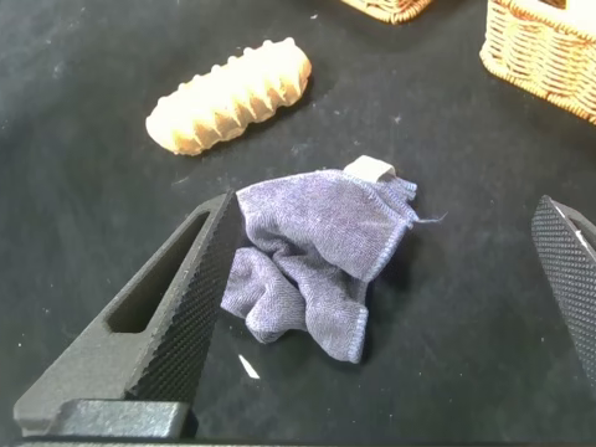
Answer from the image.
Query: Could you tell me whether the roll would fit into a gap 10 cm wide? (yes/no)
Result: Yes.
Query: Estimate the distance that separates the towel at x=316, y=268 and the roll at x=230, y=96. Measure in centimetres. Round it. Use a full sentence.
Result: The estimated distance from the roll to the towel is 17 cm.
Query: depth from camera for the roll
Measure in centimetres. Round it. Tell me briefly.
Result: The depth at the roll is 32 cm.
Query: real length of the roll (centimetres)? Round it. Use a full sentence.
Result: The real-world length of the roll comes to approximately 15 cm.
